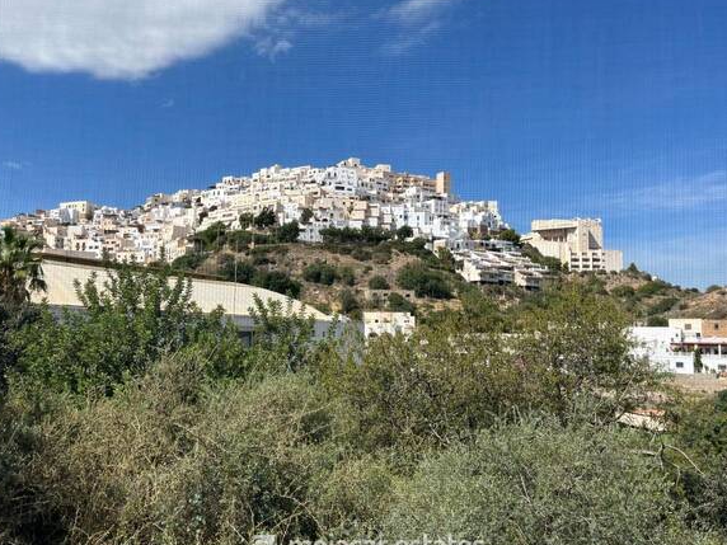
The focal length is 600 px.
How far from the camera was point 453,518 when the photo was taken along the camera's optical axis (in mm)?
3316

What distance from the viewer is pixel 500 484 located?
368 cm

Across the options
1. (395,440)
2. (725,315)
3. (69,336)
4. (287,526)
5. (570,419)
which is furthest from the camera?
(725,315)

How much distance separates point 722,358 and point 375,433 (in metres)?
50.5

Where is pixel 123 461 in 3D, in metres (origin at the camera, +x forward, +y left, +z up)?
(4.57, 1.83, -1.45)

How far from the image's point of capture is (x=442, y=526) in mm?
3317

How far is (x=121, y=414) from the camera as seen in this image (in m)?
5.24

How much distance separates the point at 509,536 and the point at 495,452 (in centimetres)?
71

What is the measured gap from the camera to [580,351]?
23.1ft

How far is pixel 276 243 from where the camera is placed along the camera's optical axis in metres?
80.0

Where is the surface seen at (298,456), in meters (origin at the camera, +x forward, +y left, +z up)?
(4.50, 0.49, -1.39)

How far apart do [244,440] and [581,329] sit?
4.46 metres

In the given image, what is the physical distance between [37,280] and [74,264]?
179 inches

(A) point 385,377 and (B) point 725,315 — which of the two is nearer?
(A) point 385,377

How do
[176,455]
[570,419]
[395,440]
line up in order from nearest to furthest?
[176,455] → [570,419] → [395,440]

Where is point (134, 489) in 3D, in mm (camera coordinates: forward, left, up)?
(4241, 1625, -1541)

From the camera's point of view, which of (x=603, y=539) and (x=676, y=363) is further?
(x=676, y=363)

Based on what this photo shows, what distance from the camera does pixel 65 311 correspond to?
33.4ft

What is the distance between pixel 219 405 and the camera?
17.0 ft

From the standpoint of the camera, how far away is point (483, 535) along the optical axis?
3.26 m

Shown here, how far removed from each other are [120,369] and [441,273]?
2643 inches

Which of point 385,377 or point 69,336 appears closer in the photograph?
point 385,377

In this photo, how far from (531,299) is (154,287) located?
20.2 feet
